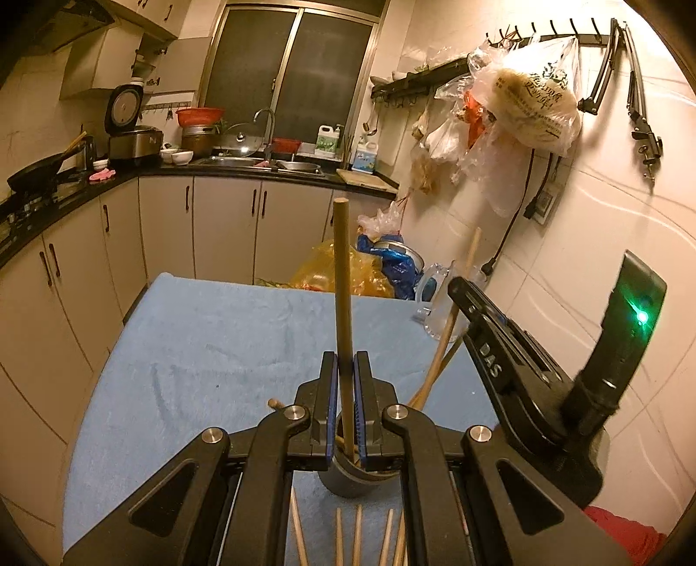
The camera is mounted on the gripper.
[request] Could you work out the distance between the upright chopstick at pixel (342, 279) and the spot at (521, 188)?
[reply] Approx. 69.2 centimetres.
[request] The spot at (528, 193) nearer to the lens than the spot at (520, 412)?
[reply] Nope.
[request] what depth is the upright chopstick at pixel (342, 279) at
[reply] Approx. 10.2 centimetres.
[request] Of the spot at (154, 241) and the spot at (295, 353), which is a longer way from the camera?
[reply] The spot at (154, 241).
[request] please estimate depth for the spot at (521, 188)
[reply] Approx. 54.8 centimetres.
